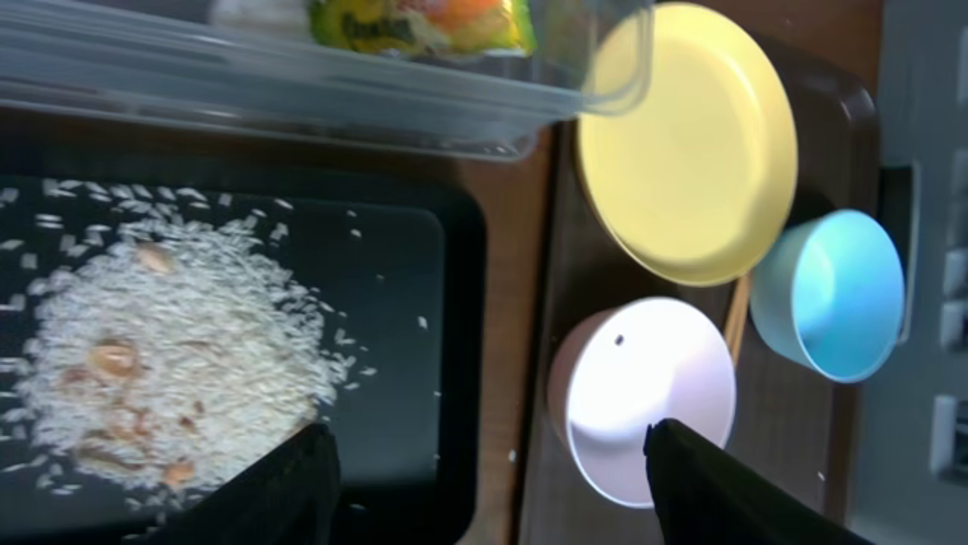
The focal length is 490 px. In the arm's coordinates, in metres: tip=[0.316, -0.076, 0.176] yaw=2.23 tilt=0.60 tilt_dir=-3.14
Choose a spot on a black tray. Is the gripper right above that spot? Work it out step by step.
Black tray: pixel (398, 424)
Going straight down, the gripper lands at: (353, 338)
Gap right in the picture ≈ 0.025 m
Gap up in the picture ≈ -0.049 m
Picture right, in the arm's axes = (cos(yaw), sin(yaw)) = (cos(2.23), sin(2.23)) = (-0.612, 0.790)
Picture up, in the arm's axes = (-sin(yaw), cos(yaw)) = (-0.790, -0.612)
Move = gap right × picture right + gap up × picture up = 0.025 × (-0.612, 0.790) + (-0.049) × (-0.790, -0.612) = (0.023, 0.050) m
Goal = tip + move = (0.316, -0.076) + (0.023, 0.050) = (0.339, -0.026) m
Distance to move = √(0.023² + 0.050²) = 0.055 m
Lined up (within 0.02 m)? 0.055 ≥ 0.02, so no
